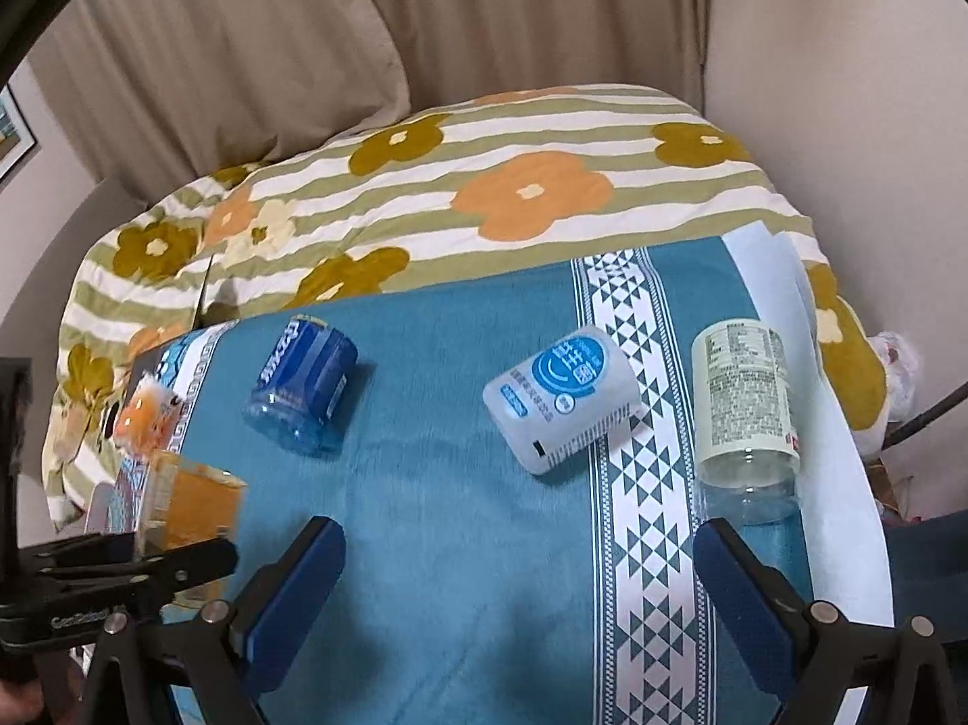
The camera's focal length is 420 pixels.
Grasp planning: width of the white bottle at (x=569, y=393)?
Maybe 77 mm.
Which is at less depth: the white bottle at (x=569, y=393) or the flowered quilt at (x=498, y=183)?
The closer one is the white bottle.
